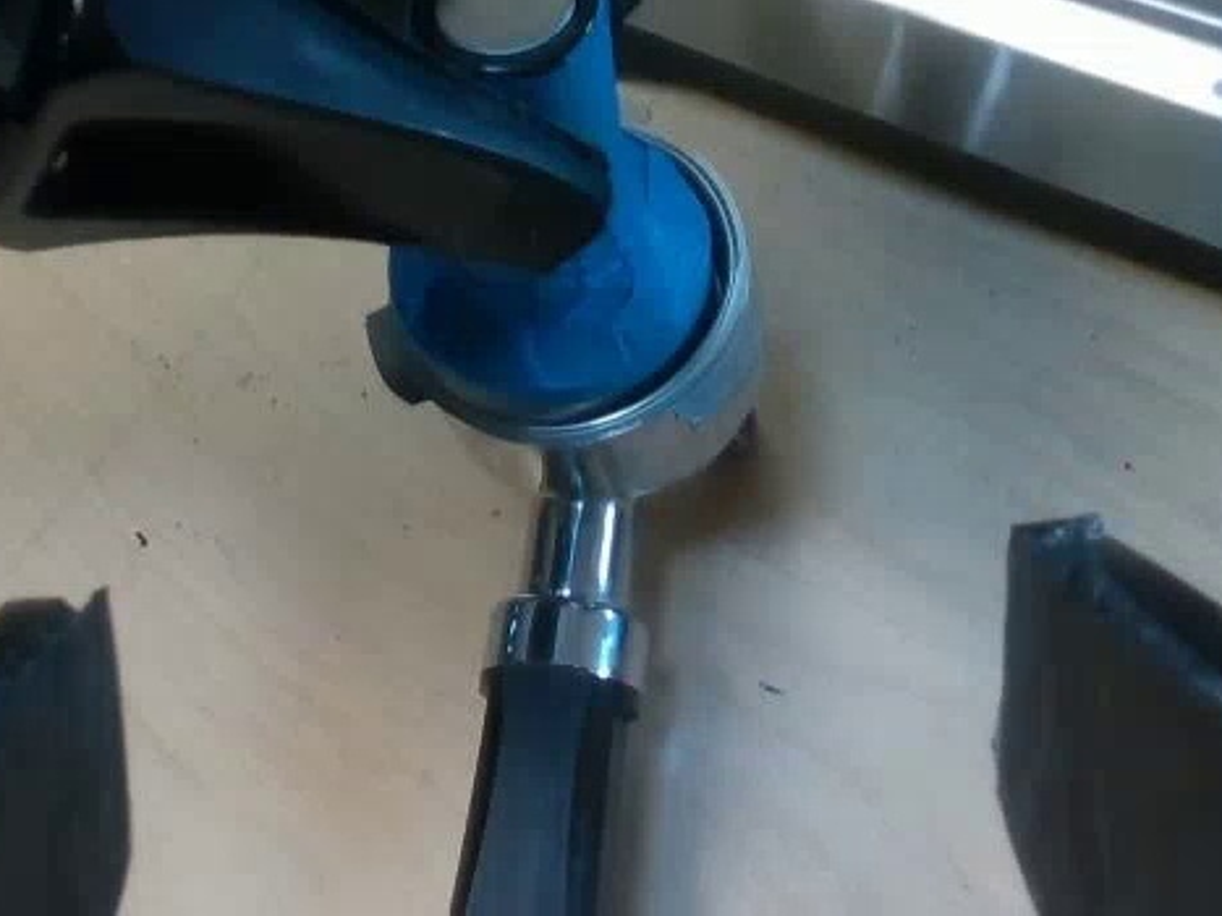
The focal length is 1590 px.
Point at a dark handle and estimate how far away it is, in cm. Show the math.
Pixel: (550, 752)
Edge pixels: (475, 786), (607, 805)
Span in the image = √((607 − 475)² + (805 − 786)²) = 133 px
True span ≈ 2.0 cm
Distance from the camera = focal length × true span / span in the image = 1590 × 2.0 / 133 = 23.9 cm
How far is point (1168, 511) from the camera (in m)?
0.281
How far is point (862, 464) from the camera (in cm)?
29.9
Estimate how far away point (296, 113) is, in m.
0.174
